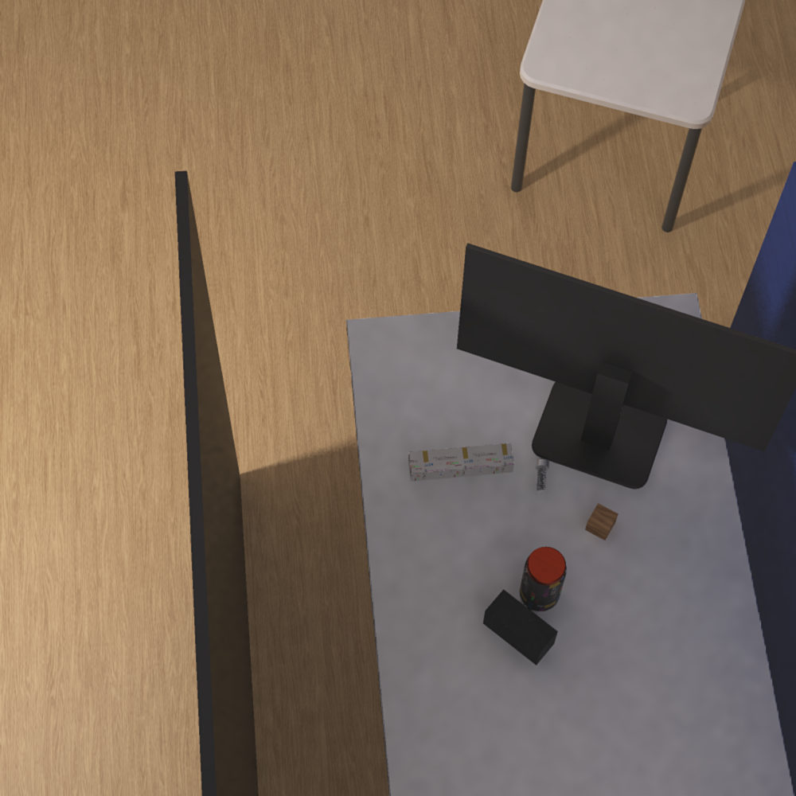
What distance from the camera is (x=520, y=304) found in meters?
2.87

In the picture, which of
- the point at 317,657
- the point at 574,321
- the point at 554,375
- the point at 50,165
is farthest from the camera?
the point at 50,165

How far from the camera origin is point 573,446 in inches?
124.55

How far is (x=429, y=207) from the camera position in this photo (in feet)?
13.90

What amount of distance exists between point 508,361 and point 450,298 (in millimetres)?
1078

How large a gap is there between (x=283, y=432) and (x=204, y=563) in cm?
145.9

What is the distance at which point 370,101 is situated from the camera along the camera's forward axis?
437.3 cm

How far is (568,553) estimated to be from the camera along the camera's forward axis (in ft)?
10.11

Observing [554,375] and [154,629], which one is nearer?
[554,375]

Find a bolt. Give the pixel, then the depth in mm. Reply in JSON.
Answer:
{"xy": [541, 474], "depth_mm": 3128}

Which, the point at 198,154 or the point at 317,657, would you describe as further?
the point at 198,154

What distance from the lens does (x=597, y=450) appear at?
3.16m

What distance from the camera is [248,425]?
3.97m

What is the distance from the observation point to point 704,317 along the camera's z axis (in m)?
4.11

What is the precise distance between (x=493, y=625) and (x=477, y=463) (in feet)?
1.00

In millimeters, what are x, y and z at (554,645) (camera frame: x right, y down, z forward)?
(271, 428, 3008)

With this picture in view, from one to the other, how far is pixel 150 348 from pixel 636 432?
4.436ft

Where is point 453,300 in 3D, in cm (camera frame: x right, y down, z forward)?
(13.1, -23.1, 412.2)
